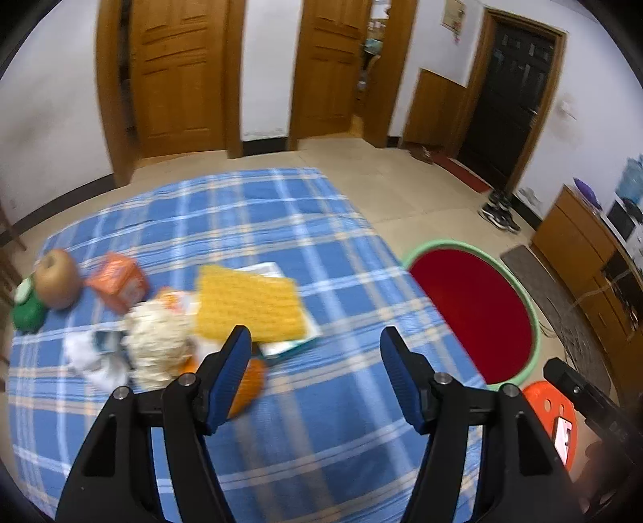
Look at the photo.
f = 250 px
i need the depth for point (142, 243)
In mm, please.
256

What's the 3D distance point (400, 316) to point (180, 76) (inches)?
79.9

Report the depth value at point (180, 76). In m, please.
1.185

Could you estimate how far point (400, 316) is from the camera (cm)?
23.5

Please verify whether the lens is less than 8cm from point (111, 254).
no

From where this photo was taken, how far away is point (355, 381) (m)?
0.187

